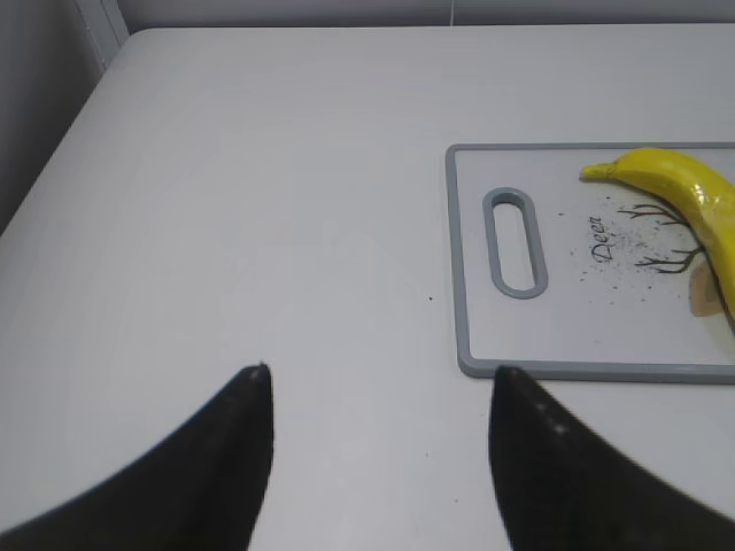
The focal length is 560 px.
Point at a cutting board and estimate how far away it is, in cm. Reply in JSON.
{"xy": [471, 264], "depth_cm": 42.3}
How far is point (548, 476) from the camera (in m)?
0.086
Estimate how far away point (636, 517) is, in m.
0.068
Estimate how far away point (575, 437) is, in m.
0.088
